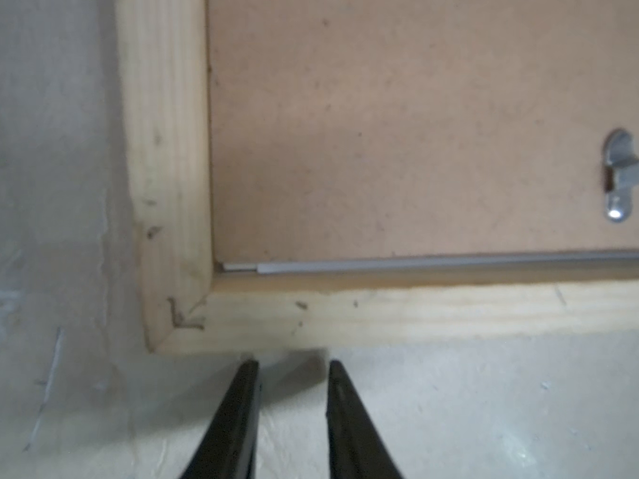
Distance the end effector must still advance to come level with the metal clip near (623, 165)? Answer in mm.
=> 21 mm
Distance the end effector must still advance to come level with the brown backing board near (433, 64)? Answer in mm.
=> 23 mm
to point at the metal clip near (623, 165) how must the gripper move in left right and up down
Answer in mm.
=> Right 94 mm, then up 56 mm
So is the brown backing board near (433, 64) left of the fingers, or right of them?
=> Right
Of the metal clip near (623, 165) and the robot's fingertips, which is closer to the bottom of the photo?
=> The robot's fingertips
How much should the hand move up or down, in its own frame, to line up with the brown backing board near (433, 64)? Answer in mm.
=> Up 80 mm
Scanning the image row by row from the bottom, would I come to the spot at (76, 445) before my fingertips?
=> Yes
